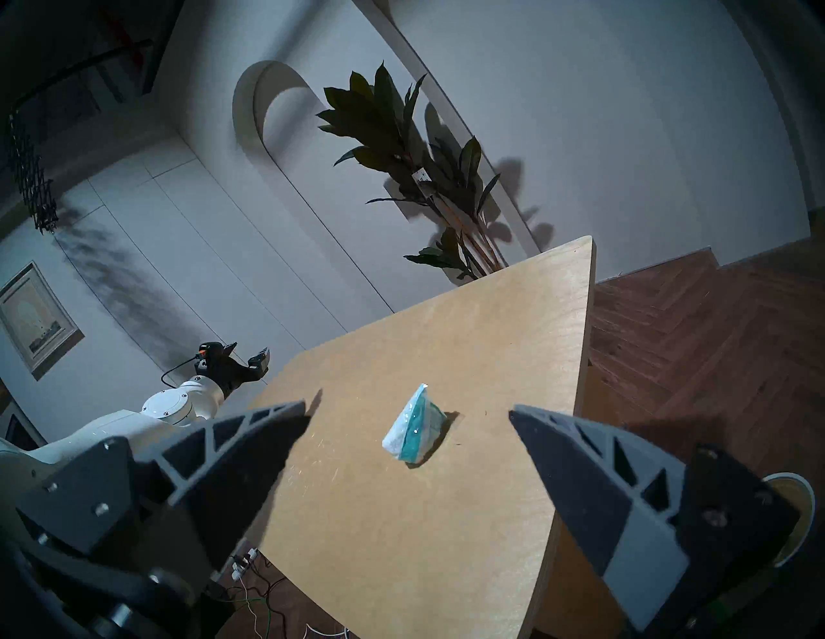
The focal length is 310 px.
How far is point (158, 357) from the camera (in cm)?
175.4
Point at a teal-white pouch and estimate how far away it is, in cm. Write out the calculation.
Pixel: (413, 433)
Opposite edges: (395, 458), (434, 404)
Apparent size = √((434 - 395)² + (458 - 404)²) = 67 px
Actual size ≈ 7.2 cm
Depth = focal length · actual size / apparent size = 310 · 7.2 / 67 = 33.3 cm
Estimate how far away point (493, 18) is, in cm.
112.1
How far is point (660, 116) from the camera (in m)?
1.058
